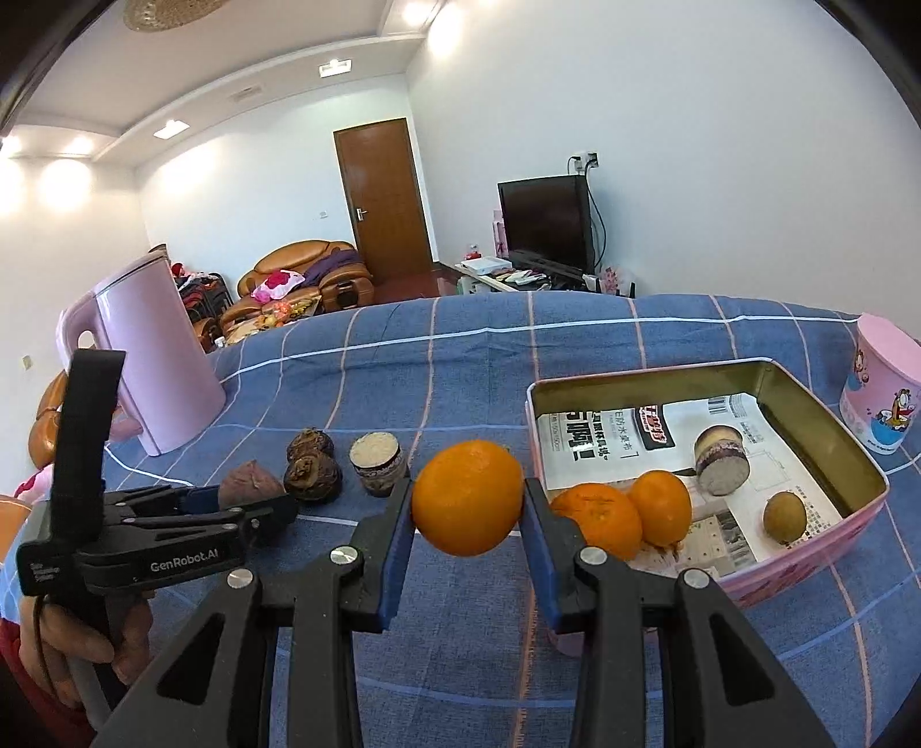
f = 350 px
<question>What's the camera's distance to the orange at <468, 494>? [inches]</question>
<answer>3.9 in</answer>
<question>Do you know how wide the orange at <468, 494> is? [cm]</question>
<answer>3.7 cm</answer>
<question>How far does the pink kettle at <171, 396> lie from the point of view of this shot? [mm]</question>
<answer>294 mm</answer>
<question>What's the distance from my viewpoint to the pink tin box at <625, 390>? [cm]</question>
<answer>22.3 cm</answer>
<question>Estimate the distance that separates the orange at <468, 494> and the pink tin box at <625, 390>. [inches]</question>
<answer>6.6 in</answer>
